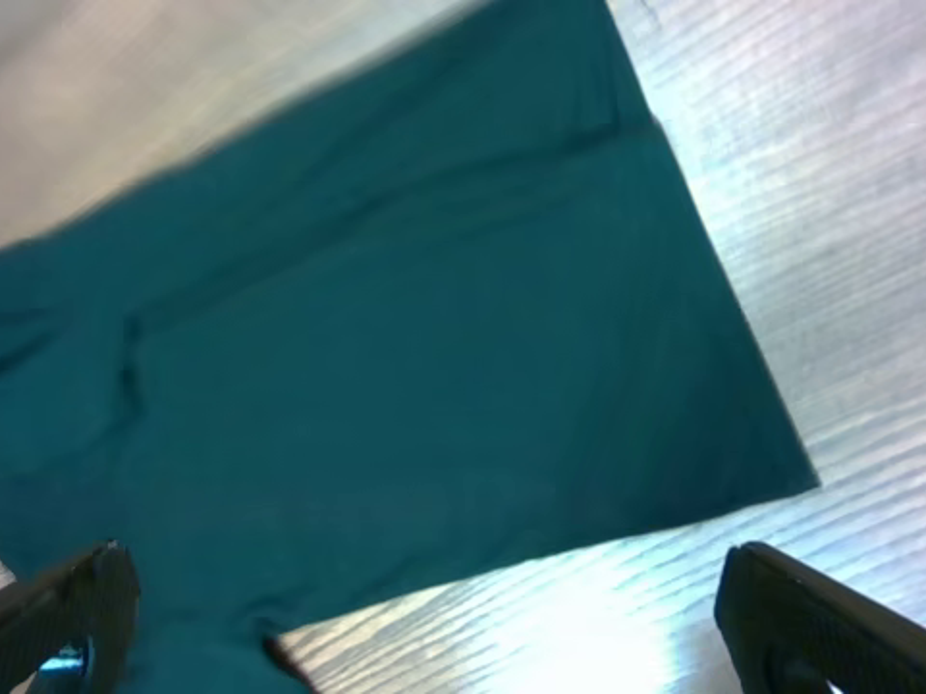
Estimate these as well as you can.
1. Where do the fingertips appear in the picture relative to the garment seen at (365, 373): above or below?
Below.
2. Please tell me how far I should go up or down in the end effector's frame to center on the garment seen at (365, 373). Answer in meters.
Down 0.129 m.
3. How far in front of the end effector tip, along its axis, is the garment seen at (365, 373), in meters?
0.319 m.
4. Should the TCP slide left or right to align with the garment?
Left.
